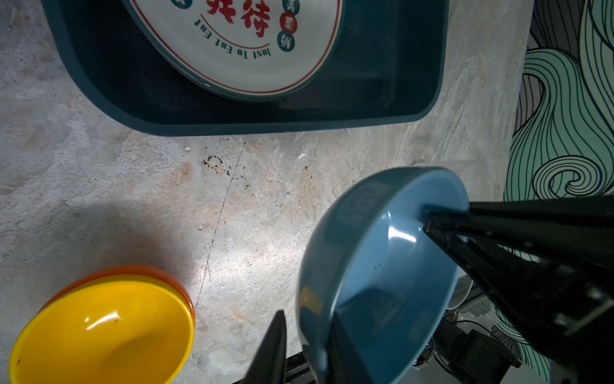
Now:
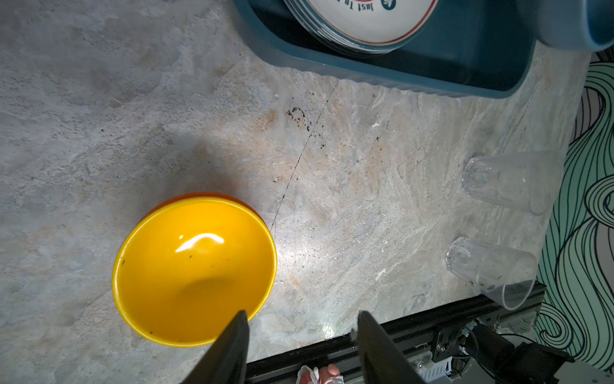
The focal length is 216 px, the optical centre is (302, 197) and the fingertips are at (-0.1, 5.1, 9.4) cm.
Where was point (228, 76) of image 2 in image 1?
[129, 140]
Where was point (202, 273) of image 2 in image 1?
[128, 335]
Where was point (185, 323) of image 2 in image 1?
out of view
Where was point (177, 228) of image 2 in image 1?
[82, 311]
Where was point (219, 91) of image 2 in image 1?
[122, 157]
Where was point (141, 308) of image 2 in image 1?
out of view
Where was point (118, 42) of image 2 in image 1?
out of view
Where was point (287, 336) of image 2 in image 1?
[239, 366]
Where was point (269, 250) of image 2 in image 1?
[183, 313]
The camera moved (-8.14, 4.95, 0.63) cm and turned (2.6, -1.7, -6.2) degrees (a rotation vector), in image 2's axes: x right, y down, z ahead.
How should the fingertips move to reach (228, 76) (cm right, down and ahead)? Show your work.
Match in image 1: (129, 140)
Lens distortion: small
Without the rotation = (129, 140) rotated by (-2.6, 1.7, 6.2) degrees = (148, 134)
Shift in x = 148 − 228 = -80 px
Pixels from centre = 148 − 302 = -154 px
Depth = (focal length × move right − pixels from centre × move ahead) ÷ shift = (216 × (-8.14) − (-154) × 0.63) ÷ (-80) = (-1758.24 − (-97.02)) ÷ (-80) = -1661.22 ÷ (-80) = 20.8 cm
Right of the camera ≈ -7.1 cm
Down from the camera ≈ -10.9 cm
From the fingertips = (right, down, depth) − fingertips = (-7.1, -10.9, 20.8) − (-0.1, 5.1, 9.4) = (-7.0, -16.0, 11.4) cm
Between the fingers? no
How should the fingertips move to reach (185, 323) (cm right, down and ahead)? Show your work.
Match in image 1: out of view, so can't triangulate
Depth by eye ≈ 17.6 cm
Right of the camera ≈ -9.5 cm
Down from the camera ≈ 9.6 cm
From the fingertips = (right, down, depth) − fingertips = (-9.5, 9.6, 17.6) − (-0.1, 5.1, 9.4) = (-9.4, 4.5, 8.2) cm
Between the fingers? no
